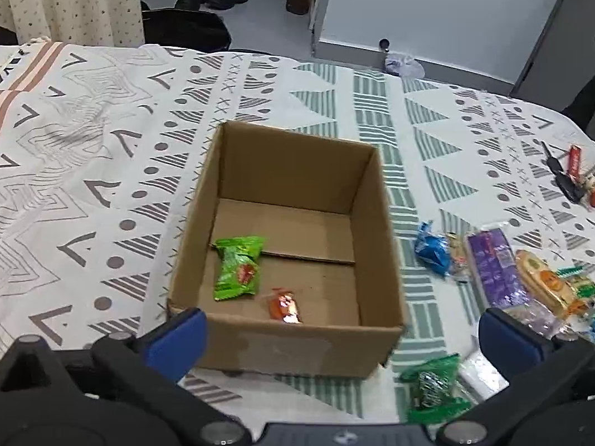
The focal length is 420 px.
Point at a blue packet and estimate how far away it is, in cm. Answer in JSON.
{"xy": [432, 250], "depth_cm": 42.7}
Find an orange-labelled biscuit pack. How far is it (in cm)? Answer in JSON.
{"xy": [545, 282], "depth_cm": 42.7}
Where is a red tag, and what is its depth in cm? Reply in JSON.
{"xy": [575, 175], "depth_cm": 61.4}
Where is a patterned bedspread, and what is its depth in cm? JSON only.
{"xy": [72, 175], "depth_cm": 40.6}
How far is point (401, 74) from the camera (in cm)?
157.5
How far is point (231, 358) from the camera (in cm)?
28.0
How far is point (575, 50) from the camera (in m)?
1.38
